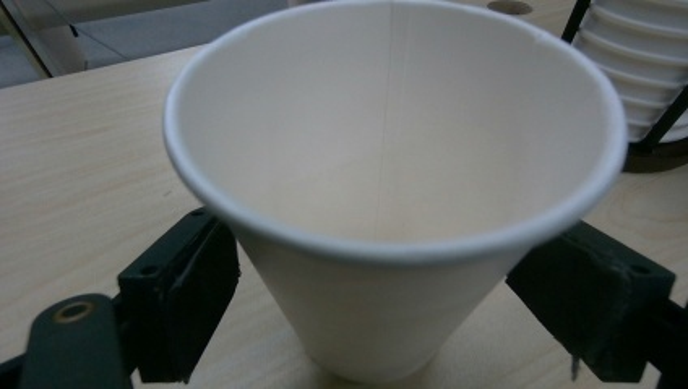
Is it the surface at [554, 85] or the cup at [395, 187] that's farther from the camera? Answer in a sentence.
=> The cup at [395, 187] lies farther out.
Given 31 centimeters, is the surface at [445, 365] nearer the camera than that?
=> yes
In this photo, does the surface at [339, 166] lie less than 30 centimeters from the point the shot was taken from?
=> yes
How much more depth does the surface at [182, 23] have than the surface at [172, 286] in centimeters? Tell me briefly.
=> Approximately 156.5 centimeters.
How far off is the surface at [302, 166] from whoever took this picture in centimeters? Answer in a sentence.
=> That's 10.3 centimeters.
